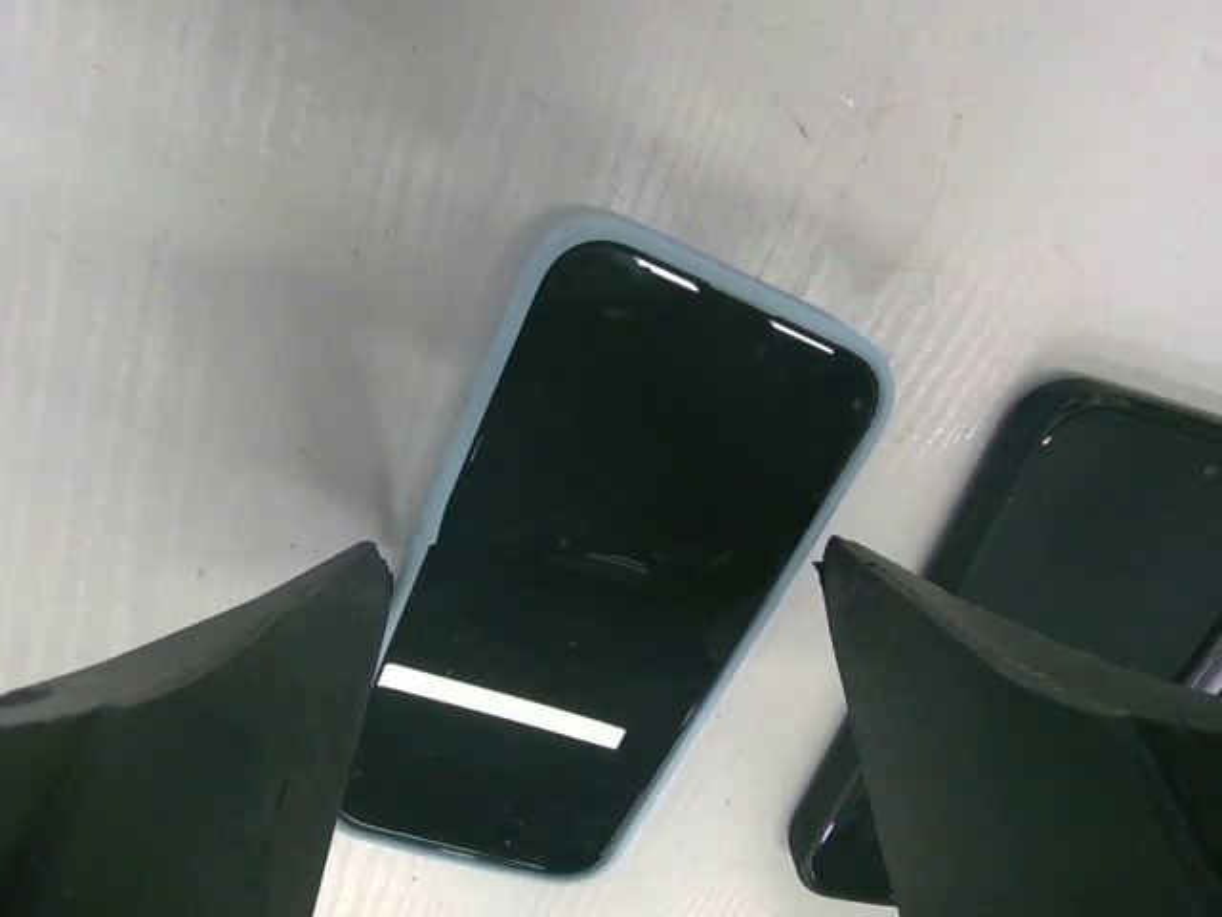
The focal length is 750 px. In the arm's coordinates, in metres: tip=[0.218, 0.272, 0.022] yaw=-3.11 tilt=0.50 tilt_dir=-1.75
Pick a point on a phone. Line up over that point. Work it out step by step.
Phone: at (669, 428)
Spot straight below the gripper: (603, 545)
Error right in the picture ≈ 0.013 m
Error up in the picture ≈ 0.025 m
Picture right, in the arm's axes = (cos(yaw), sin(yaw)) = (cos(-3.11), sin(-3.11)) = (-1.000, -0.032)
Picture up, in the arm's axes = (-sin(yaw), cos(yaw)) = (0.032, -1.000)
Move = error right * picture right + error up * picture up = 0.013 * (-1.000, -0.032) + 0.025 * (0.032, -1.000) = (-0.012, -0.025) m
Goal = tip + move = (0.218, 0.272) + (-0.012, -0.025) = (0.206, 0.247) m
Length of the move = sqrt((-0.012)^2 + (-0.025)^2) = 0.028 m
Lined up to begin with (within 0.02 m)? 0.028 >= 0.02, so no
